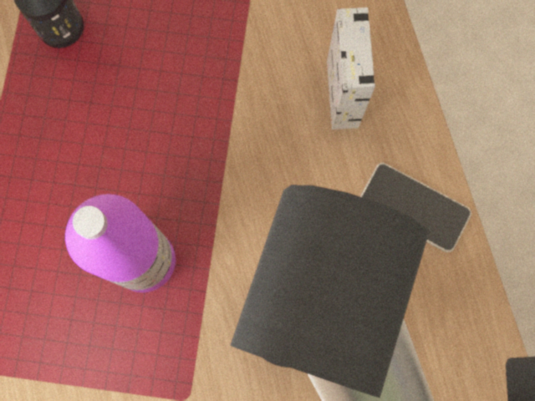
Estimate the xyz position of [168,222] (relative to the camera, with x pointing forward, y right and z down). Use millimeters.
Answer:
(1007, -139, 31)

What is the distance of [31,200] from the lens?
101.4 cm

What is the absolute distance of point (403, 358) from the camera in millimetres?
451

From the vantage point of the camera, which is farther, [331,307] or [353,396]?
[353,396]

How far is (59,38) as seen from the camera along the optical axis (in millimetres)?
1029

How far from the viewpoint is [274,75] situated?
105.1 centimetres

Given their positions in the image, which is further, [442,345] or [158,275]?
[442,345]

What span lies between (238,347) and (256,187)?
61.5 cm

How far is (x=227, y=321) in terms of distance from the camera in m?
0.979

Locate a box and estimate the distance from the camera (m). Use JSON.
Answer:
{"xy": [350, 68], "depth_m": 0.875}

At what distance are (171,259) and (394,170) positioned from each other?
33.5cm

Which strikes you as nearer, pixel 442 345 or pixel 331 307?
pixel 331 307

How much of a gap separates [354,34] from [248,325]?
0.559 metres

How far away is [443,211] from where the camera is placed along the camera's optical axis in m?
1.001

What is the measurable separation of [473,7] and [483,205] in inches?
20.28

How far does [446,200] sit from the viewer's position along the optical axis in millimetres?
1004

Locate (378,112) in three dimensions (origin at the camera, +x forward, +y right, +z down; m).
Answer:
(1.039, 0.161, -0.128)

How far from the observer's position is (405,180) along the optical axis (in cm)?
101.0
